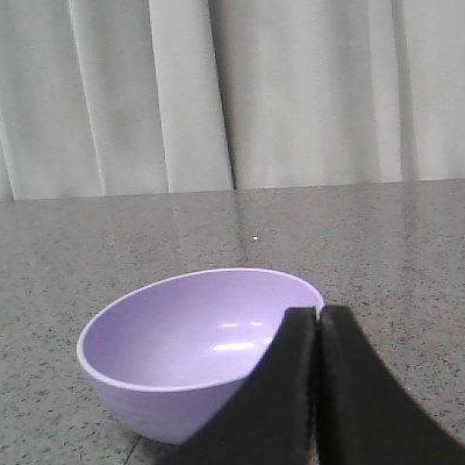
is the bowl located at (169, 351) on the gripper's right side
no
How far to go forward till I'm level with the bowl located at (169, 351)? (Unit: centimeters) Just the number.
20.1
